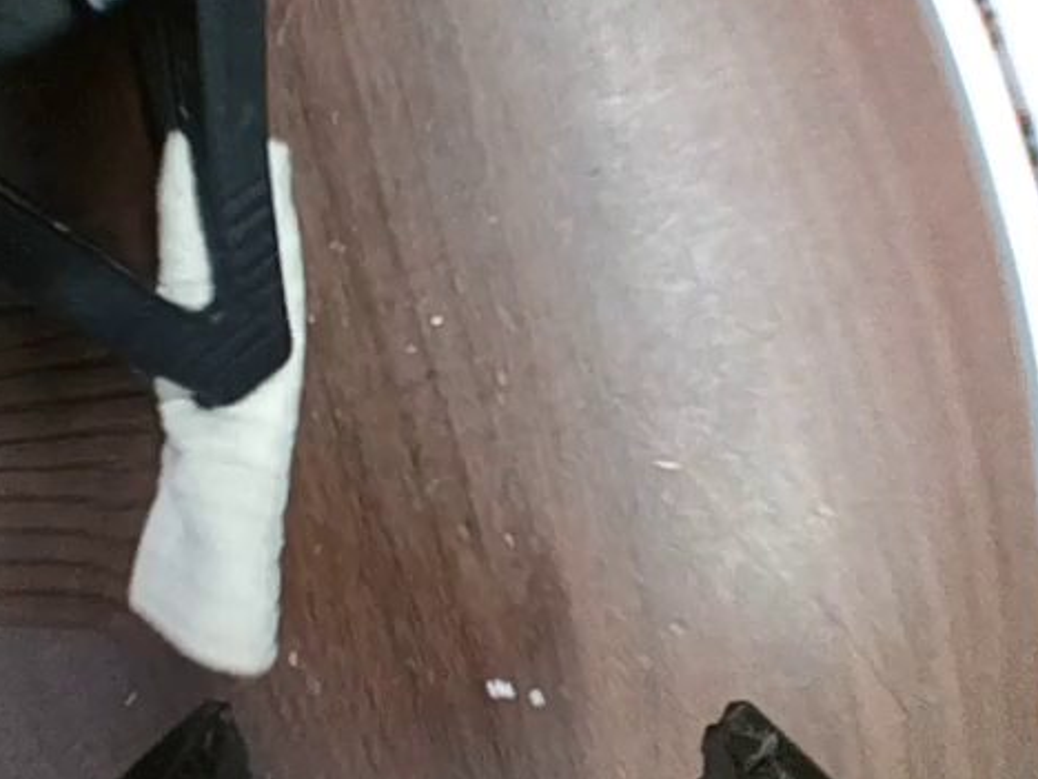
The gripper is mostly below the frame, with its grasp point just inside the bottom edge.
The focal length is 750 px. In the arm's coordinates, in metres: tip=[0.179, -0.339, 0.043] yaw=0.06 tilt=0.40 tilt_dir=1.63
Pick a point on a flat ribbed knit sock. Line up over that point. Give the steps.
Flat ribbed knit sock: at (27, 493)
Where the gripper would land: (474, 648)
Gap right in the image ≈ -0.085 m
Gap up in the image ≈ 0.026 m
Image right, in the arm's axes = (cos(yaw), sin(yaw)) = (cos(0.06), sin(0.06)) = (0.998, 0.060)
Image up, in the arm's axes = (-sin(yaw), cos(yaw)) = (-0.060, 0.998)
Move = gap right × image right + gap up × image up = -0.085 × (0.998, 0.060) + 0.026 × (-0.060, 0.998) = (-0.086, 0.021) m
Target = tip + move = (0.179, -0.339) + (-0.086, 0.021) = (0.093, -0.318) m
Distance to move = √((-0.086)² + 0.021²) = 0.089 m
Lined up already (within 0.02 m)? 0.089 ≥ 0.02, so no
